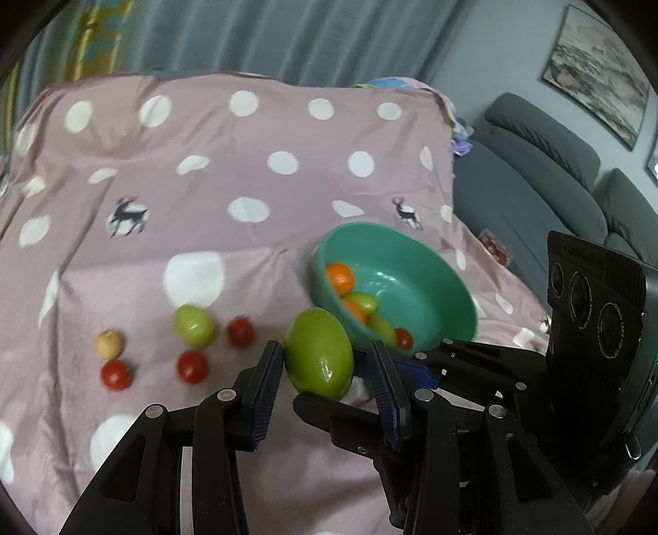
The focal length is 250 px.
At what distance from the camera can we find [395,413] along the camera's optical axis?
0.235 ft

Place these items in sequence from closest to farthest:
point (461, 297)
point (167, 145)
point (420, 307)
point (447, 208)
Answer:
point (461, 297), point (420, 307), point (167, 145), point (447, 208)

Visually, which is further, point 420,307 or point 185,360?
point 420,307

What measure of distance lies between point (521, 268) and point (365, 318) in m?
0.609

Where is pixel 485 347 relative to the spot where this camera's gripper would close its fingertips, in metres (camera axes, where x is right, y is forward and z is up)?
(0.099, 0.001, -0.006)

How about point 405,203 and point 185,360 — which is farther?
point 405,203

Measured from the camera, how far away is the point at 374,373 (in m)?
0.099

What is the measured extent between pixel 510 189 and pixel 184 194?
91.9cm

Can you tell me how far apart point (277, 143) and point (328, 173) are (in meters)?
0.141

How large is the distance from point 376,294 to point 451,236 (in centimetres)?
44.1

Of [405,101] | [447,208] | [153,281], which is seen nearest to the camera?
[153,281]

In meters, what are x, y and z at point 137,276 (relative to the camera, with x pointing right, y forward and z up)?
(-0.195, 0.208, 0.005)

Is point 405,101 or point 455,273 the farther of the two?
point 405,101

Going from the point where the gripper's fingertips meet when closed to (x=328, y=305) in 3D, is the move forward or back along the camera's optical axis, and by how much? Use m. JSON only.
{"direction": "forward", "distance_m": 0.104}

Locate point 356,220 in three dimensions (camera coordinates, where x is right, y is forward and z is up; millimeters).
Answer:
(56, 463, 113)

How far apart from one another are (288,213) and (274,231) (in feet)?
0.205

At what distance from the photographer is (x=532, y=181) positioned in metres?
0.633

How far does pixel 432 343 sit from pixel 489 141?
93.6 cm

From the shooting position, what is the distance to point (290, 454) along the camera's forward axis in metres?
0.172

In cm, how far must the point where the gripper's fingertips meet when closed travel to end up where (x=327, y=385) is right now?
2.6

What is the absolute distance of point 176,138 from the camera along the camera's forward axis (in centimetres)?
39.7

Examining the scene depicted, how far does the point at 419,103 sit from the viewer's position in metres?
0.560

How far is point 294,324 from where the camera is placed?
4.86 inches

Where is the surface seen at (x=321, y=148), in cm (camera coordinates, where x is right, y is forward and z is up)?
(-1.3, 55.2, 32.0)

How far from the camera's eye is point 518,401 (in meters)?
0.086

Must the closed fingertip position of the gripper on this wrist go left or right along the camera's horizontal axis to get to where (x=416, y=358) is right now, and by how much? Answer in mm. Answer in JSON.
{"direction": "right", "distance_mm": 50}

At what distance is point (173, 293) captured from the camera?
0.229 meters
